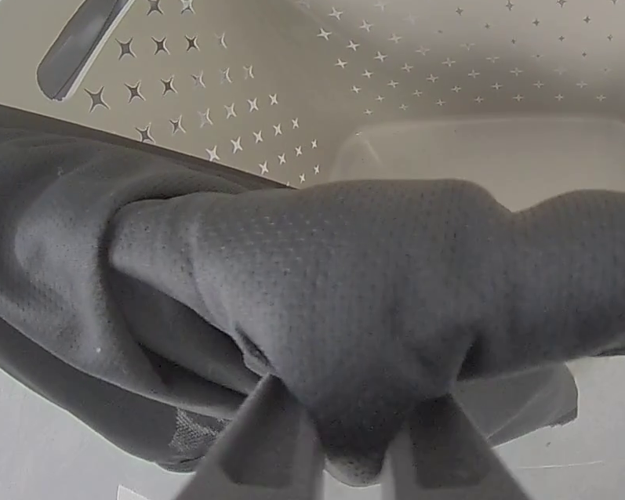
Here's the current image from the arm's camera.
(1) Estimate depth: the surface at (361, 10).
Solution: 288 millimeters or so.
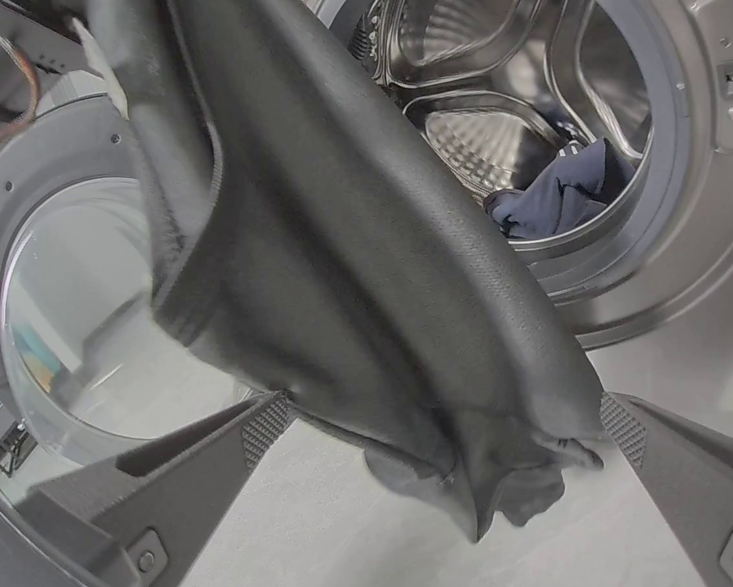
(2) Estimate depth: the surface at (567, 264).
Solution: 263 millimeters or so.
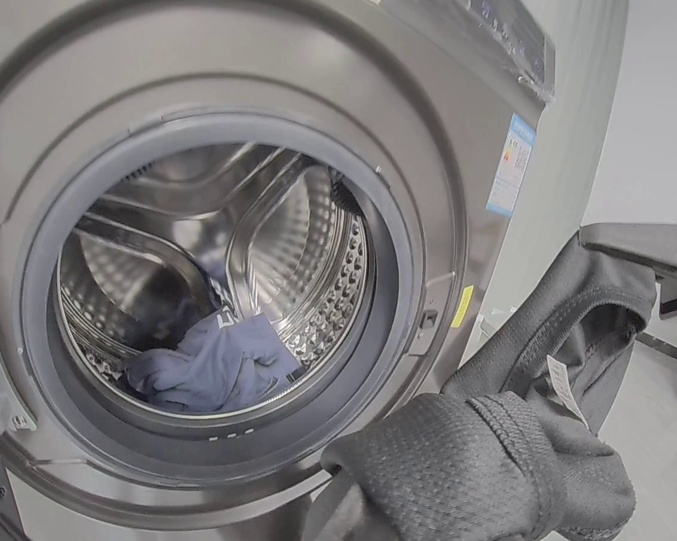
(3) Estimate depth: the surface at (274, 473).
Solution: 307 millimeters or so.
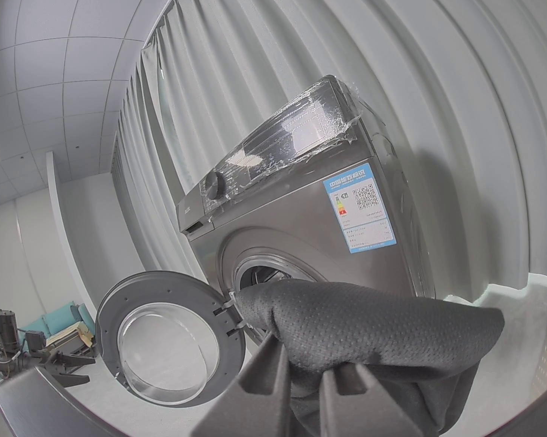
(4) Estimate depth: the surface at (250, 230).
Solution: 402 millimeters or so.
